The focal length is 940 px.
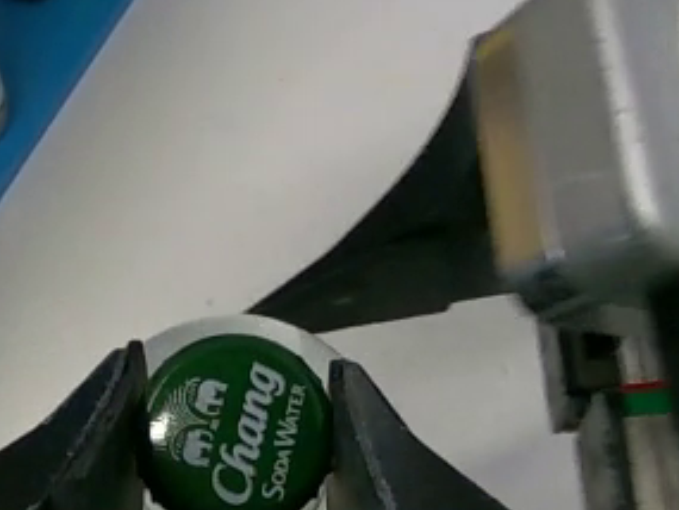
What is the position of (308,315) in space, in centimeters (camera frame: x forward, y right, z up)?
(25.2, -0.9, -1.6)

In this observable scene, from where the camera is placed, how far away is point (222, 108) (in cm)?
57.7

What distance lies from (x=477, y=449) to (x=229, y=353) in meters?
0.413

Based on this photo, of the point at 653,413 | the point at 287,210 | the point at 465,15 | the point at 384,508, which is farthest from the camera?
the point at 465,15

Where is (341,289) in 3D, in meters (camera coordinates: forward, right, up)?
(0.241, 0.000, -0.009)

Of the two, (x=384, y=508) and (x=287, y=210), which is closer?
(x=384, y=508)

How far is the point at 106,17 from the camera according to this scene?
583 mm

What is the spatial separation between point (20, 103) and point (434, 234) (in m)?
0.415

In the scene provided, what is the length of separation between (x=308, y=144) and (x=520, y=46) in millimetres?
409

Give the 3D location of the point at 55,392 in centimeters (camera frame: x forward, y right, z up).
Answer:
(51.2, -15.9, -7.7)

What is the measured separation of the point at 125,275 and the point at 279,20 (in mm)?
195

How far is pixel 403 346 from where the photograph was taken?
0.534m

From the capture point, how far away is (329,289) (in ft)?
0.790

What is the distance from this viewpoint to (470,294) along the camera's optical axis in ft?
0.817

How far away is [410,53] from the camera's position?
0.599 m

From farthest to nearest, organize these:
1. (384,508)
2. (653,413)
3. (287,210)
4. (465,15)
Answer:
(465,15)
(287,210)
(653,413)
(384,508)

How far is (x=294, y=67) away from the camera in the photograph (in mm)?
590

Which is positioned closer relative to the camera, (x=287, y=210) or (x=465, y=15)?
(x=287, y=210)

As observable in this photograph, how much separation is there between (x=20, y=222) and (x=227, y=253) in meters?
0.125

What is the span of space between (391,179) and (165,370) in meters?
0.451

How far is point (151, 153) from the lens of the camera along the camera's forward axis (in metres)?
0.563

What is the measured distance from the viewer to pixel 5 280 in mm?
530
